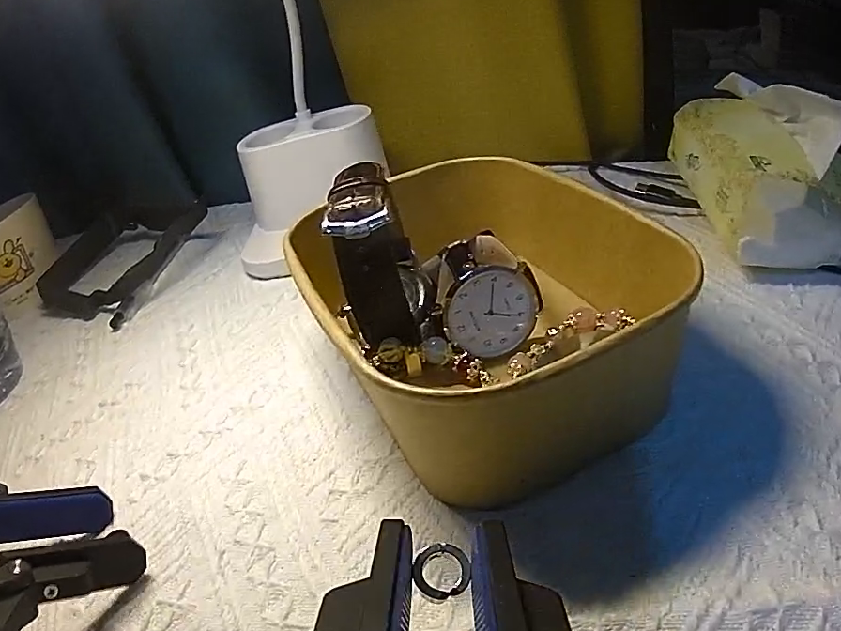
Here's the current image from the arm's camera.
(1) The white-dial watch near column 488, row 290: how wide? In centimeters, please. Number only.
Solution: 3.8
